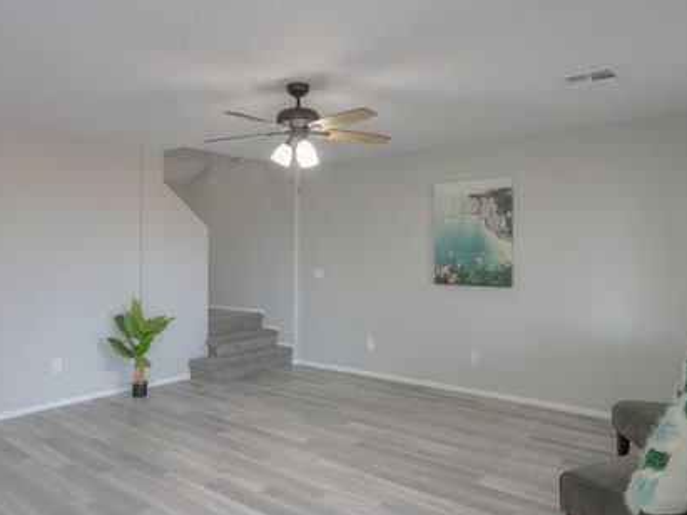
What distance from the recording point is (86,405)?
4.86 meters

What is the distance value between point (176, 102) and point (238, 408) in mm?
2594

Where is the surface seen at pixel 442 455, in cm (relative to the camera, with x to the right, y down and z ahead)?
(65, 132, 382)

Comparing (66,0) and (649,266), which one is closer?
(66,0)

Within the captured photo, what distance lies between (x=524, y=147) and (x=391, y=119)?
1.40 metres

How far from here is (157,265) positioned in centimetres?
564

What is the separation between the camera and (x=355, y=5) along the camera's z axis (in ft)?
7.72

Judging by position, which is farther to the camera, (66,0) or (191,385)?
(191,385)

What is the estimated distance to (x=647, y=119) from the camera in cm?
448

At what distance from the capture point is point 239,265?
7356 millimetres

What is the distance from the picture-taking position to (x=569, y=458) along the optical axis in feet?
12.5

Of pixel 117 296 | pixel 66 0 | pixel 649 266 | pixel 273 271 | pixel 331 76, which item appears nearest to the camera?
pixel 66 0

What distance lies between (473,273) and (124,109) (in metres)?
3.37

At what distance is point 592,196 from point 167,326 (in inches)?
165

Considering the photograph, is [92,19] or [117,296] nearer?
[92,19]

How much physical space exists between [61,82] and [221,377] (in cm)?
345

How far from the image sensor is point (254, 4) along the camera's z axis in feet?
7.61

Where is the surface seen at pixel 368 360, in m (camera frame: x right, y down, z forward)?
(0.26, 1.12, 6.17)

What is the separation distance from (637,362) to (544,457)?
4.40ft

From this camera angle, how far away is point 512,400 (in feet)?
17.0

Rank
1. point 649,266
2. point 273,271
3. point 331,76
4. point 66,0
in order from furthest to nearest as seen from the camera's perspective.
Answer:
point 273,271 → point 649,266 → point 331,76 → point 66,0

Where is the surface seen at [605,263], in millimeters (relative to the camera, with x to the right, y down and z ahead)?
(2128, 45, 4704)

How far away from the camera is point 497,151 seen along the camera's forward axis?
5214 millimetres
